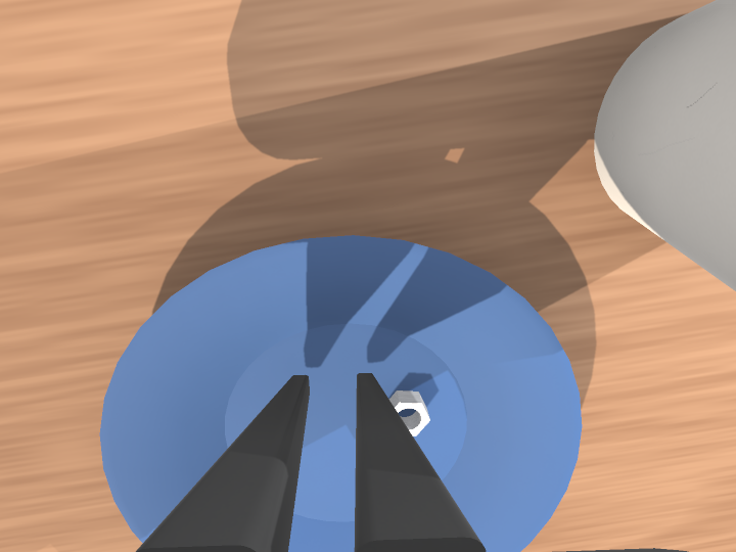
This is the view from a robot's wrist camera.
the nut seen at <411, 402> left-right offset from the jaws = 2.5 centimetres right
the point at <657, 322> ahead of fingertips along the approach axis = 1.4 centimetres
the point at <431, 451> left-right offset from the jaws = 3.4 centimetres right
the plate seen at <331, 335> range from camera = 14.4 centimetres
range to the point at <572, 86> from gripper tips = 11.0 centimetres
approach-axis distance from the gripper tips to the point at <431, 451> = 0.8 centimetres
